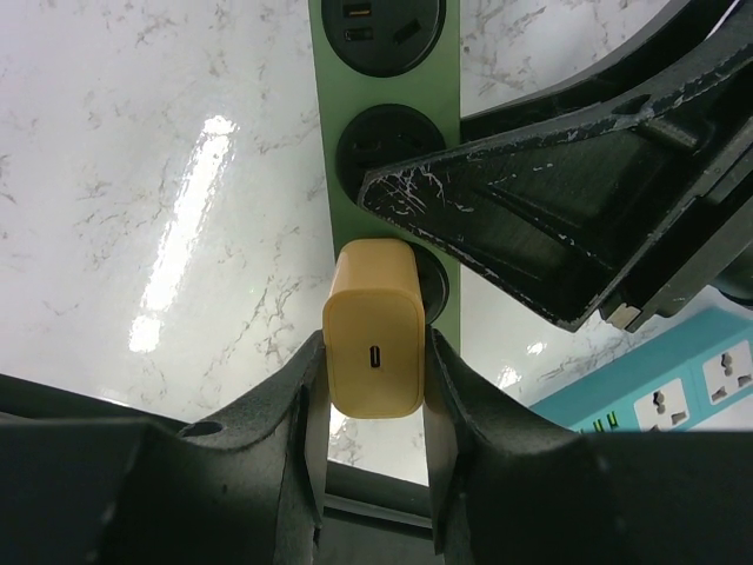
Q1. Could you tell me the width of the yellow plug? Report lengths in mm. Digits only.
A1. 28

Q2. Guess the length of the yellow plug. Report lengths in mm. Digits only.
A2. 58

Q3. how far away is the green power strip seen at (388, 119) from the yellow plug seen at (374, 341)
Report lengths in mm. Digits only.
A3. 70

